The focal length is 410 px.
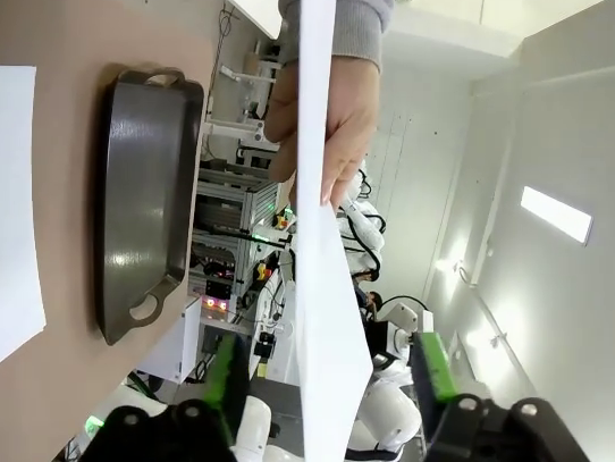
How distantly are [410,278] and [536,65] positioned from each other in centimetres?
333.9

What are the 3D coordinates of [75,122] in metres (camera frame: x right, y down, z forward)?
(-0.271, -0.125, 0.412)

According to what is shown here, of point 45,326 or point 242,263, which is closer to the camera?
point 45,326

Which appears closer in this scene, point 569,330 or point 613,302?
point 613,302

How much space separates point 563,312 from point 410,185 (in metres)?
3.182

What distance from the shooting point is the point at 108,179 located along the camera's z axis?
1.658 feet

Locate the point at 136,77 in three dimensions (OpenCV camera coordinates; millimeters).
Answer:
(-228, -202, 485)

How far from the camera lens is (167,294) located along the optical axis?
730mm

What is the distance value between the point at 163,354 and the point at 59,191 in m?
1.992

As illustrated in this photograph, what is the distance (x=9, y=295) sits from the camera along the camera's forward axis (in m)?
0.349

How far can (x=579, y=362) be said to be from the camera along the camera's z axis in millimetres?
2015

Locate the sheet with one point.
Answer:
(319, 288)

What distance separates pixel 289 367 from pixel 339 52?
258.8 cm

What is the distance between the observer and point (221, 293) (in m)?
2.390

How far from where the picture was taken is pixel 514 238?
3.294 m

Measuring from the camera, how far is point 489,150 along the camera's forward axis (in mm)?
4186

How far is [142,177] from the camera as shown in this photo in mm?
597

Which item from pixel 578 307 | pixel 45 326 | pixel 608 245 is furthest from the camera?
pixel 578 307
